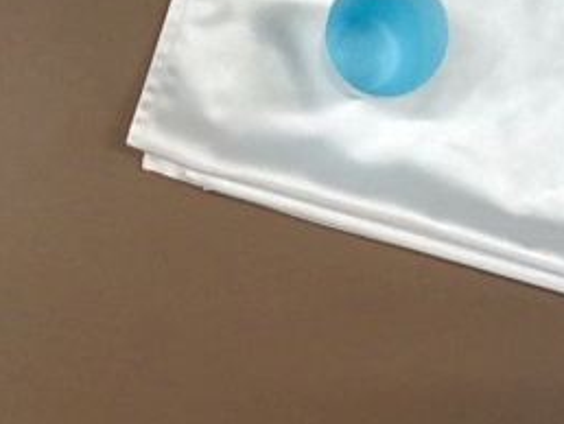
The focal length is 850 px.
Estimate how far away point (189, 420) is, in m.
0.61
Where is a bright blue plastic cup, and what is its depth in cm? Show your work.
Location: (385, 31)
Opposite edges: (326, 33), (447, 33)
Size in the image = 447 - 326 = 121 px
Real size ≈ 7.5 cm
Depth = focal length · real size / size in the image = 850 · 7.5 / 121 = 52.7 cm
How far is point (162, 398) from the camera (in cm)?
60.7
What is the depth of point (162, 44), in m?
0.58
